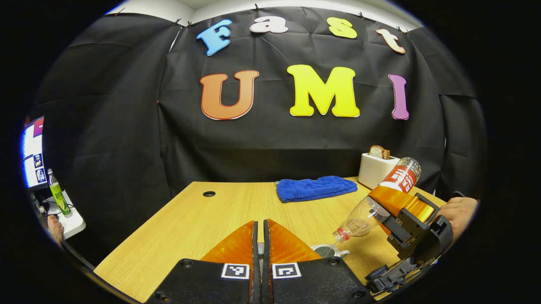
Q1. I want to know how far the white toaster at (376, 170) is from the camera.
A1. Depth: 0.529 meters.

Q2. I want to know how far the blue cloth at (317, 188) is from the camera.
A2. Depth: 0.570 meters.

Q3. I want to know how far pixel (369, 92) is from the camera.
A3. Depth: 0.608 meters.

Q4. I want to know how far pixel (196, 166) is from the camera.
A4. Depth: 0.723 meters.

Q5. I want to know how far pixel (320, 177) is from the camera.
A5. Depth: 0.700 meters.

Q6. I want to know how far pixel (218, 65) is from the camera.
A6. Depth: 0.675 meters.

